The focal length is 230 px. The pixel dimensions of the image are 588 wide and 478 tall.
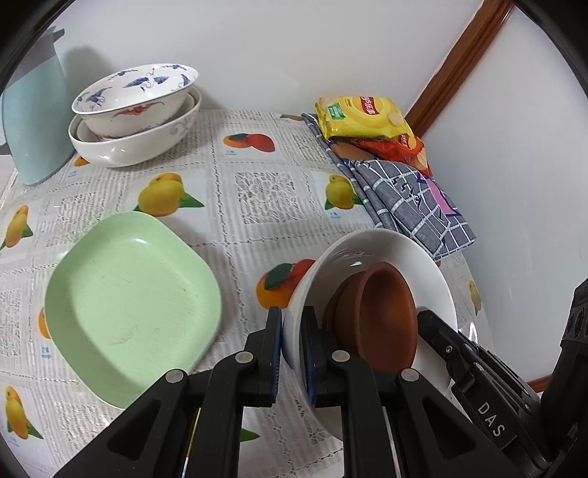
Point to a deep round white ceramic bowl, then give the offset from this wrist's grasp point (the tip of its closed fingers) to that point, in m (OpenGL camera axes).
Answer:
(386, 253), offset (0.062, 0.036, -0.006)

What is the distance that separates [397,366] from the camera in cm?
11.3

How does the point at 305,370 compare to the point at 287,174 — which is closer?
the point at 305,370

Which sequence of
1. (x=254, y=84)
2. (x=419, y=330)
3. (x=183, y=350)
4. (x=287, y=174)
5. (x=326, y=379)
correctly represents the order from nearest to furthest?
(x=326, y=379), (x=419, y=330), (x=183, y=350), (x=287, y=174), (x=254, y=84)

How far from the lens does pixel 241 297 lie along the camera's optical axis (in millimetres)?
207

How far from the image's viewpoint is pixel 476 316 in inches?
12.18

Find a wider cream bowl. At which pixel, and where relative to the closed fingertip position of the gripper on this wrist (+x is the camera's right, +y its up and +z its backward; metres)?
(139, 145), offset (-0.165, 0.156, -0.055)

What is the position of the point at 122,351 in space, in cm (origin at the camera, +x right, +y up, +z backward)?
(-13.6, -7.8, -13.5)

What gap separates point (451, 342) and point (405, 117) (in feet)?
2.220

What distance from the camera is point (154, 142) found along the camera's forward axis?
197 millimetres

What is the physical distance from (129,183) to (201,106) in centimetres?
23.3

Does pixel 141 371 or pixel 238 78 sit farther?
pixel 238 78

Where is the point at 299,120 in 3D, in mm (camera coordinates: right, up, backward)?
(19, 286, -414)

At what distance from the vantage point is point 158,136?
7.65 inches

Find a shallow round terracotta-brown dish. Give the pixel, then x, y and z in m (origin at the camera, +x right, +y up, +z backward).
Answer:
(382,316), at (0.056, -0.037, -0.127)

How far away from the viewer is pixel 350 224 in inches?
11.97

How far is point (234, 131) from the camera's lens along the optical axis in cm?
32.5

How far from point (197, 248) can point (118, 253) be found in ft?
0.265

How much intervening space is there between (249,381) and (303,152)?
36.2 centimetres

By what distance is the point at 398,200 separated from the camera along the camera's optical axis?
286 millimetres

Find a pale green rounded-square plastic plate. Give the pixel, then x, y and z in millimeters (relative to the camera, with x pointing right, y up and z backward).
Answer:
(128, 298), at (-138, -36, -155)

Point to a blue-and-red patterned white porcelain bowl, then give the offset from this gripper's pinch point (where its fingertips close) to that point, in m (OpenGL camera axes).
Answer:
[135,97], offset (-0.246, 0.287, -0.098)
